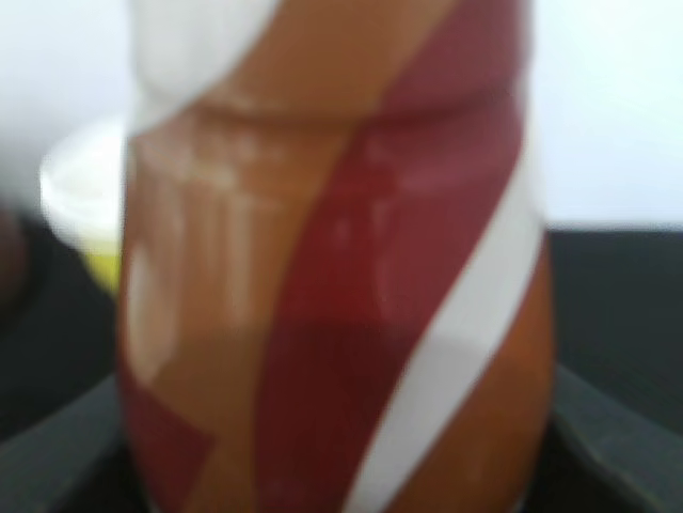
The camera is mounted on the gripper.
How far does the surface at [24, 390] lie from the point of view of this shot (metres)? 0.243 metres, roughly.
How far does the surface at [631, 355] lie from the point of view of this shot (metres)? 0.234 metres, roughly.
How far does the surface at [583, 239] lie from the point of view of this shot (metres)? 0.296 metres, roughly.
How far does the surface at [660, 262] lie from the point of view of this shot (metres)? 0.279 metres, roughly.
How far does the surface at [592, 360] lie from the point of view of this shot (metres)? 0.233 metres, roughly.
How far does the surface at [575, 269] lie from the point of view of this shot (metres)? 0.279 metres, roughly.
